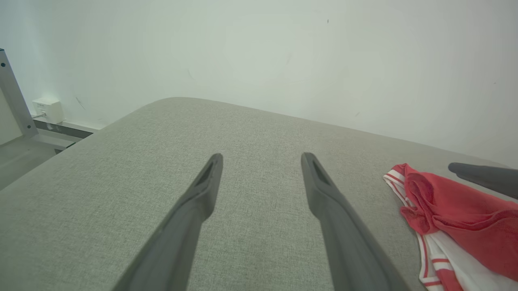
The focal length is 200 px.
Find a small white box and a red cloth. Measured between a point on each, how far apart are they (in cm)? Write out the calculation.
Small white box: at (47, 105), depth ≈ 71.7 cm
Red cloth: at (455, 209), depth ≈ 23.3 cm
Difference in the image plane ≈ 109.9 cm
Depth difference = 71.7 − 23.3 = 48.4 cm
Straight-line distance = √(difference in the image plane² + depth difference²) = √(109.9² + 48.4²) = 120.1 cm
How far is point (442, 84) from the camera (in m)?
0.579
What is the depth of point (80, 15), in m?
0.584
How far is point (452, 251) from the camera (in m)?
0.210
